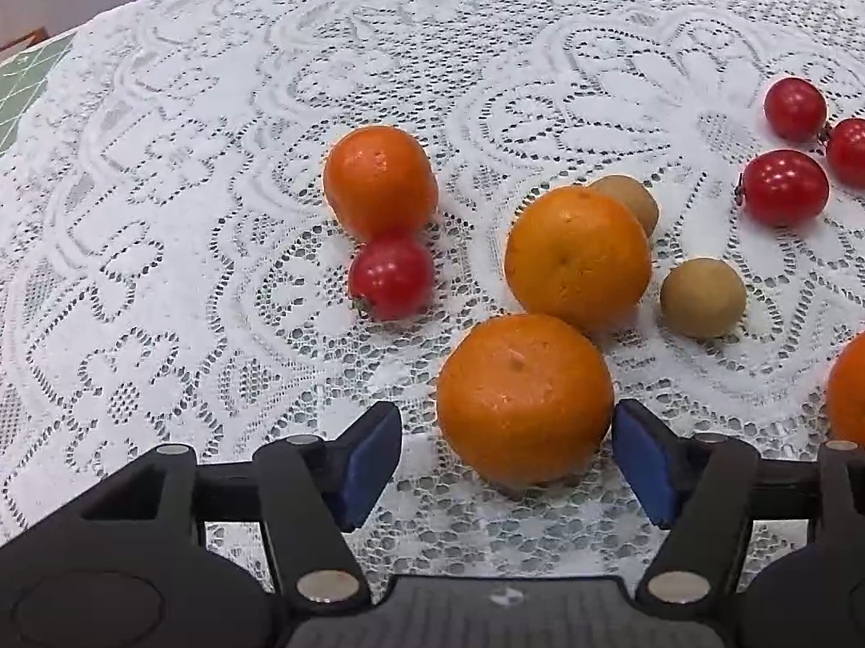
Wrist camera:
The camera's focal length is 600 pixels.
For someone opposite the camera, to bring the tomato at (393, 273) closer to the orange at (526, 388), should I say move it to your right or left?
Left.
If I tell you to grab whichever is farther left in the image, which do you take, the orange at (526, 388) or the tomato at (393, 273)?
The tomato.
